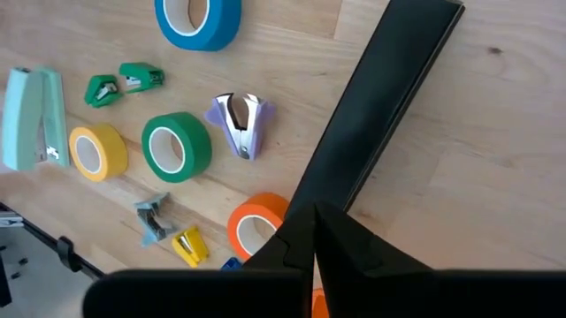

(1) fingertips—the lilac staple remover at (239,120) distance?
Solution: About 5.9 inches
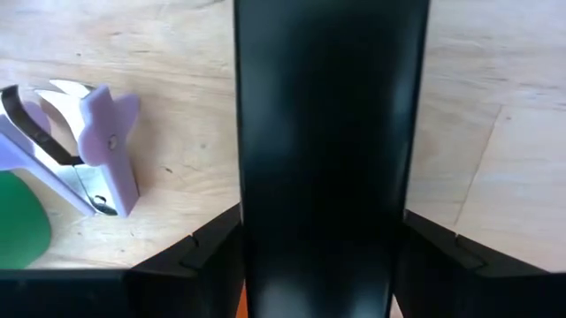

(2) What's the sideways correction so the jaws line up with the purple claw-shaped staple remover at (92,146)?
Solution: 2.7 inches to the left
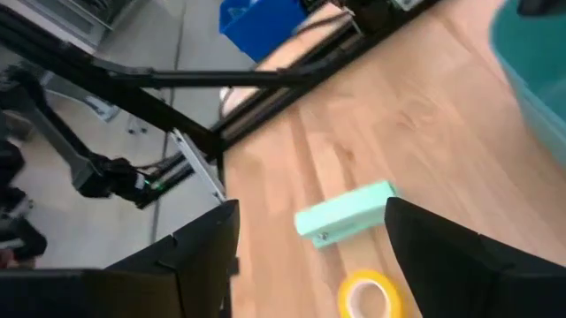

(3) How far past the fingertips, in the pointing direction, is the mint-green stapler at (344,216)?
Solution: About 6.6 inches
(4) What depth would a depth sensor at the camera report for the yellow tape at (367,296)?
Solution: About 11.4 inches
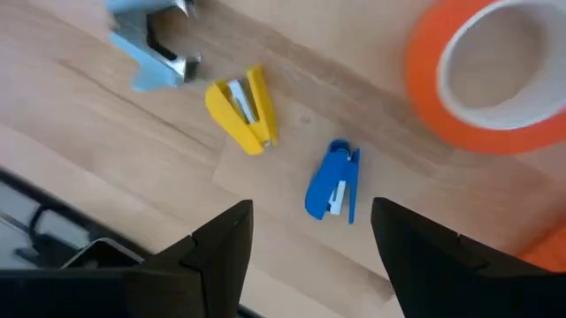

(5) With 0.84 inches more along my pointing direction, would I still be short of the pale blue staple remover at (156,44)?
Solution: Yes
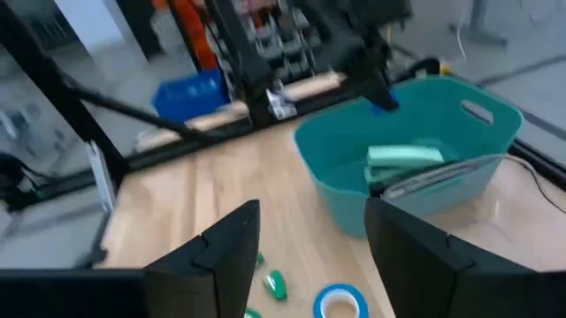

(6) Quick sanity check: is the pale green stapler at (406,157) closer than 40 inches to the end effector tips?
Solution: Yes
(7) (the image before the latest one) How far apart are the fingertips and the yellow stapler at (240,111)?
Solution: About 2.3 inches
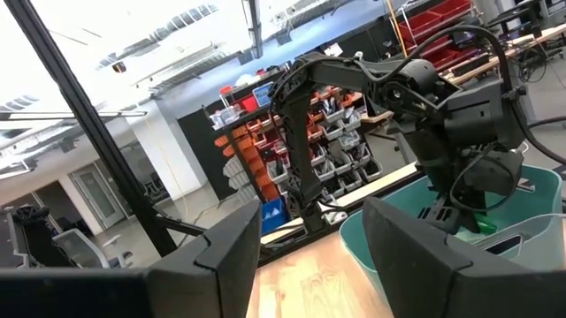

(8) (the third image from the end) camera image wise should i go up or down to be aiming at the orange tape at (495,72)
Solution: Up
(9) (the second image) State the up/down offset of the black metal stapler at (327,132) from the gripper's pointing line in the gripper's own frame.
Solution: 1.5 inches up
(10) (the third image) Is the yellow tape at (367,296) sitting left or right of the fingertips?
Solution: Right
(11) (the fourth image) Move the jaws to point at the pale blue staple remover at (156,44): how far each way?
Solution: 2.8 inches to the left; 2.4 inches up
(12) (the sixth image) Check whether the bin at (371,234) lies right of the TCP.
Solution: Yes
